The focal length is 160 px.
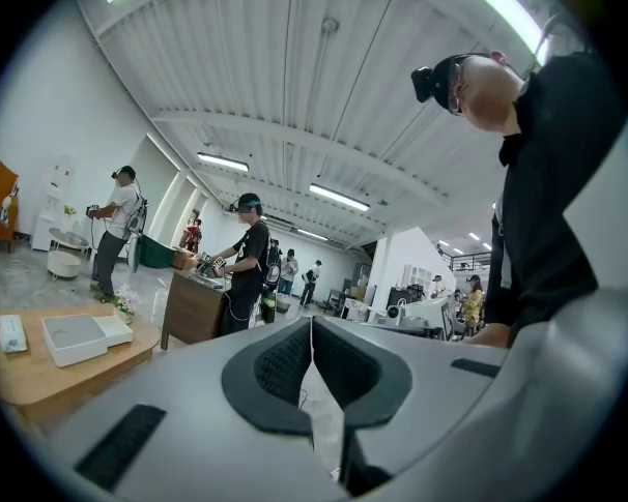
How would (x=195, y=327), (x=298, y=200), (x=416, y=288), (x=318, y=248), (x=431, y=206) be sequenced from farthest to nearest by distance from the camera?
(x=318, y=248) → (x=298, y=200) → (x=416, y=288) → (x=431, y=206) → (x=195, y=327)

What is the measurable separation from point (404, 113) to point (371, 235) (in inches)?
141.65

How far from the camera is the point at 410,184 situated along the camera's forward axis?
79.72 inches

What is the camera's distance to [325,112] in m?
1.487

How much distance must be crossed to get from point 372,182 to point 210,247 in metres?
5.064

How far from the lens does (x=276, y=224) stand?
5066 mm

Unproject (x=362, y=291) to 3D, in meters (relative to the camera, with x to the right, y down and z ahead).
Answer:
(1.427, 1.207, 4.481)

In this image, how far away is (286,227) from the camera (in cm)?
510.8

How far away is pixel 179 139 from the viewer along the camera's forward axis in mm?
2316

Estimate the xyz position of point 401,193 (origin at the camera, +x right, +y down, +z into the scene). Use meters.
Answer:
(1.615, -1.056, 2.555)

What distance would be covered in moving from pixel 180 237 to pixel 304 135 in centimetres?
467.1

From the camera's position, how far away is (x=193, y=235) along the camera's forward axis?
4.145 metres

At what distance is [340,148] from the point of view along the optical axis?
1897 mm

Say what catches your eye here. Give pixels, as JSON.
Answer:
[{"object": "container", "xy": [76, 336]}]

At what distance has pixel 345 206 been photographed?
3729 millimetres

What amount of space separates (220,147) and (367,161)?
9.421 feet

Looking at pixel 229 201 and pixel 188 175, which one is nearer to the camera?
pixel 188 175

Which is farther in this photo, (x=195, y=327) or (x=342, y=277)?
(x=342, y=277)
